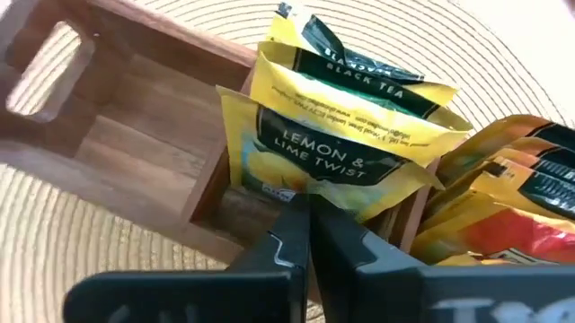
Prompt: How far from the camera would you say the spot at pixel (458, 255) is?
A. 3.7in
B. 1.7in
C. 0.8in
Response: A

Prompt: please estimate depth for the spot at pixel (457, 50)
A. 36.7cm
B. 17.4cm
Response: B

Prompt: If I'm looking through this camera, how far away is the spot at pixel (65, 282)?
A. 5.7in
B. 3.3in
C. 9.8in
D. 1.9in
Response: A

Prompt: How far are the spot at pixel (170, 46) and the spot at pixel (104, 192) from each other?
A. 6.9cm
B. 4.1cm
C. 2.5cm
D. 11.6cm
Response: A

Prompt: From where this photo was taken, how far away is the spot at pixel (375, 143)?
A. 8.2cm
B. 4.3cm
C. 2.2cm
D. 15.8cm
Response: A

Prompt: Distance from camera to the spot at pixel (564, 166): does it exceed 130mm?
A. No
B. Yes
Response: A

